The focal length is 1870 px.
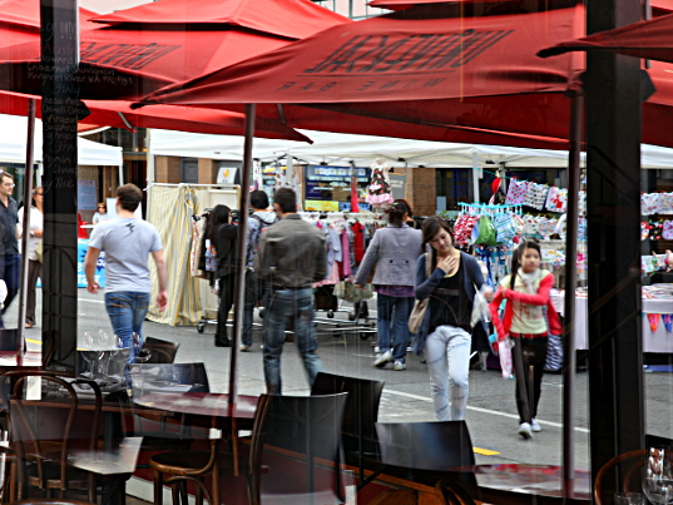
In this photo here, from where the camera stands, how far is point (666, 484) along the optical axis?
5.67 meters

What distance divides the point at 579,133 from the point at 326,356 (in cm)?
213

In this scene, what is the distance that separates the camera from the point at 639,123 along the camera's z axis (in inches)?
312

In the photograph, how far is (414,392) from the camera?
367 inches

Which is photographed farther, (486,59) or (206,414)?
(206,414)

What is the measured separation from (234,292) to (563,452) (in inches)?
96.2

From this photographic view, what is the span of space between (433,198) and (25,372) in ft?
6.96

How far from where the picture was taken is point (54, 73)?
10839mm

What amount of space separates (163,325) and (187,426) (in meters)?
0.79

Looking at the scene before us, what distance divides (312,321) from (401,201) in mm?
1059

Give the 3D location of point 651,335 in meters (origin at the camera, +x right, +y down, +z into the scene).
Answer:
(1.50, 0.39, 8.88)

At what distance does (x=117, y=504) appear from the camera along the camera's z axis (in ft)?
30.3

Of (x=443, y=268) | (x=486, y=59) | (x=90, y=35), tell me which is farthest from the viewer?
(x=90, y=35)

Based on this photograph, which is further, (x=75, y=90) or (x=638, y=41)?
(x=75, y=90)

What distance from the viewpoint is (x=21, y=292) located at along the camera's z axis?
10.9m

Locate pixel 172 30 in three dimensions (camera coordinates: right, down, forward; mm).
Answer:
(-891, -1204, 10131)

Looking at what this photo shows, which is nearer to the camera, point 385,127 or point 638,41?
point 638,41

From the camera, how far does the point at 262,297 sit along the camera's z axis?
10.1 metres

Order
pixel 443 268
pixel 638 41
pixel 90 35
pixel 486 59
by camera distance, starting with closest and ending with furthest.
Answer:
pixel 638 41
pixel 486 59
pixel 443 268
pixel 90 35

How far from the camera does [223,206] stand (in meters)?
10.3

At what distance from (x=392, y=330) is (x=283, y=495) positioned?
1.10 m

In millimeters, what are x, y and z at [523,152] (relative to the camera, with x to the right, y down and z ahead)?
(876, -470, 8745)

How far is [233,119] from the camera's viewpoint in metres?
10.2
